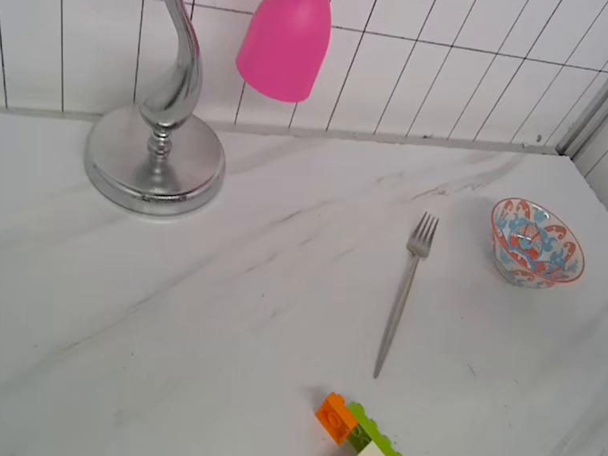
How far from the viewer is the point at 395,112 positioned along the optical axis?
0.78 metres

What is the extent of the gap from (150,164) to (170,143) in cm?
3.6

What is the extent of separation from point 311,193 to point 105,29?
284mm

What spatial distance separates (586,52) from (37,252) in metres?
0.78

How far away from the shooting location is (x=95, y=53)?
23.06 inches

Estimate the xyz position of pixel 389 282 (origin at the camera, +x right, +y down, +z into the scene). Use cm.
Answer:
(9.4, 5.4, 58.9)

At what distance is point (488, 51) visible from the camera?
2.421 ft

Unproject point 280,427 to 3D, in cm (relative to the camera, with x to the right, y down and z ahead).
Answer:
(-1.9, 15.4, 45.4)

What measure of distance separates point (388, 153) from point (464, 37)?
176mm

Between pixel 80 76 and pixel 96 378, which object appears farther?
pixel 80 76

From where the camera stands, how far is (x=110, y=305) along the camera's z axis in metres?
0.47

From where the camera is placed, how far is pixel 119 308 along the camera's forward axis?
0.47 m

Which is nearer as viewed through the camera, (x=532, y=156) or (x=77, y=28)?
(x=77, y=28)

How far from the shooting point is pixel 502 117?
0.85 m

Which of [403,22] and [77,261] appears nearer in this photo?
[77,261]

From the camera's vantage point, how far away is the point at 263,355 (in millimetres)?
489

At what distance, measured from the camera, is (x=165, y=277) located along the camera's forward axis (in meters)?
0.51

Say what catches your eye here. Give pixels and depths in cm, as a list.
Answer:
- stand (188, 51): 50.0 cm
